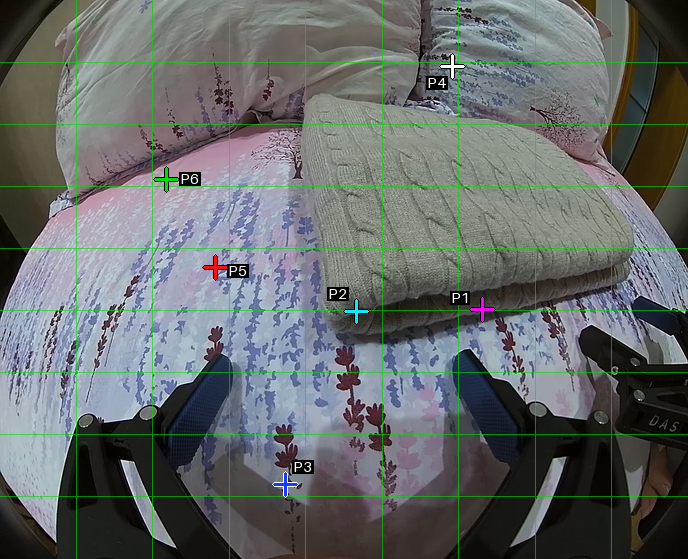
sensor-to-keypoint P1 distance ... 10.9cm
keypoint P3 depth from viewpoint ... 7.7cm
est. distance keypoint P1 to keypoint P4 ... 30.8cm
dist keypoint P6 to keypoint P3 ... 27.1cm
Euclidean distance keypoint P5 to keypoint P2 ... 9.2cm
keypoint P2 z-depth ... 9.4cm
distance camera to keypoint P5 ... 14.0cm
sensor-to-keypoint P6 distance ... 21.0cm
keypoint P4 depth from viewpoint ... 22.6cm
